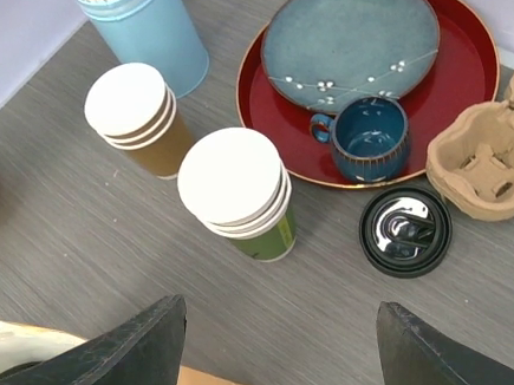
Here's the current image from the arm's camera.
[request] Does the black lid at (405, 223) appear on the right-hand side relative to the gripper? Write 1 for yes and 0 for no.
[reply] 1
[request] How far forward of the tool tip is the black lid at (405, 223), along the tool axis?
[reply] 8.9 inches along the approach axis.
